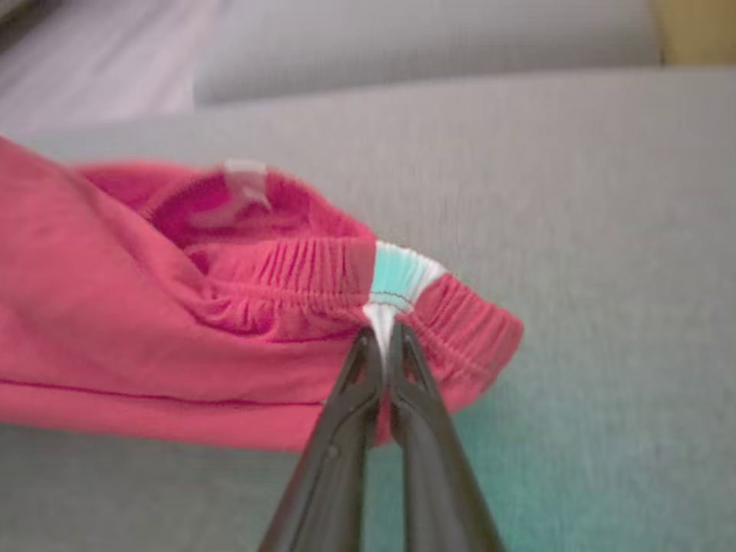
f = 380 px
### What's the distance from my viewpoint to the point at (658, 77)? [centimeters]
~26.6 cm

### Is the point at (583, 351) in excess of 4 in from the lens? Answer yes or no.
yes

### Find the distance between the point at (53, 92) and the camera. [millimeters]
~1537 mm

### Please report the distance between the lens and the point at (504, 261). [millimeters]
~175 mm

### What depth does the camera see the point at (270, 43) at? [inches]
~18.5 in

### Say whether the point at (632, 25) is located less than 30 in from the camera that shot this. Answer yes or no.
yes

